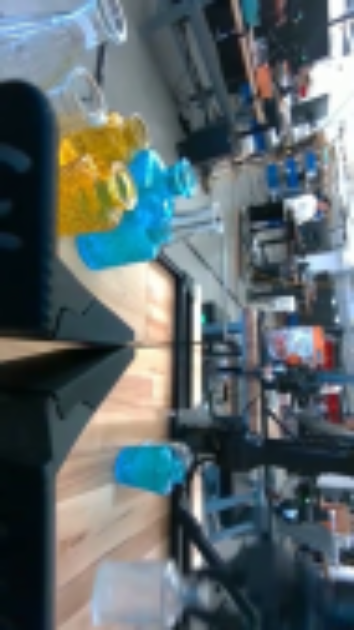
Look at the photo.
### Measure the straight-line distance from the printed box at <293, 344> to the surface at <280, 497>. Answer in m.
~0.84 m

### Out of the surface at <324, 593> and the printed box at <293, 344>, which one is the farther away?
the printed box at <293, 344>

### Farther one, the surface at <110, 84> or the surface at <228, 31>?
the surface at <228, 31>

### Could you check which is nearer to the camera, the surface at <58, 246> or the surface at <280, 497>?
the surface at <58, 246>

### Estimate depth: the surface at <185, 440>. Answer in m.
~0.66 m

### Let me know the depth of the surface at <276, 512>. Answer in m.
~1.59 m

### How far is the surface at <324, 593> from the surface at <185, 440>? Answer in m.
~0.38 m

